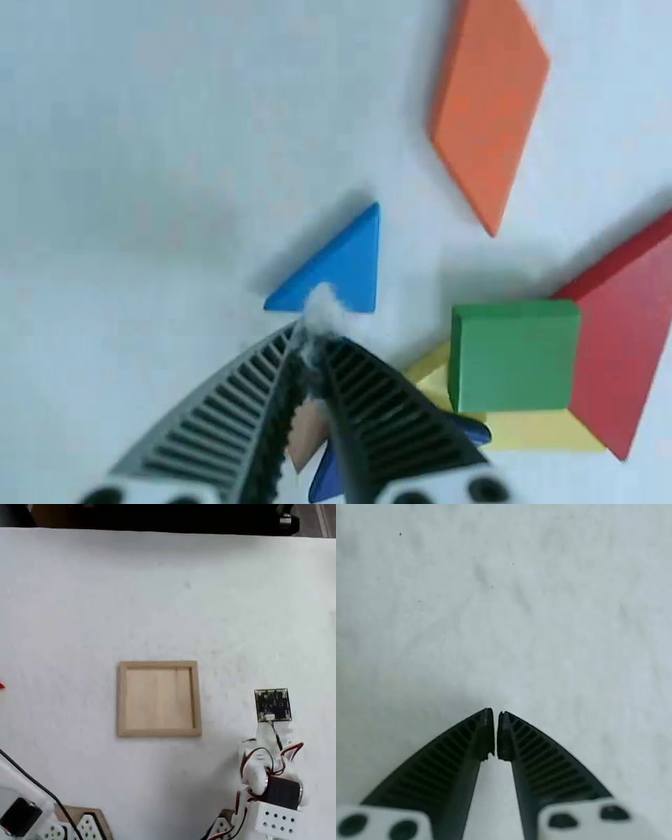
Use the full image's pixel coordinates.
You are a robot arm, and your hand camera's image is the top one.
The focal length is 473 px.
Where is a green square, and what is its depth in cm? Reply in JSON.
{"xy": [513, 356], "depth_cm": 13.7}
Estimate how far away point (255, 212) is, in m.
0.139
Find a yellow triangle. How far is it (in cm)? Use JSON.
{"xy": [525, 428], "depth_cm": 15.8}
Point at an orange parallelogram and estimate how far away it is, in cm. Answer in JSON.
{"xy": [491, 105], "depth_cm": 12.4}
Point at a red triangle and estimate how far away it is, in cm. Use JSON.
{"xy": [621, 336], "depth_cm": 14.5}
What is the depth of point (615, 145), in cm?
13.0
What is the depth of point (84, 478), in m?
0.182
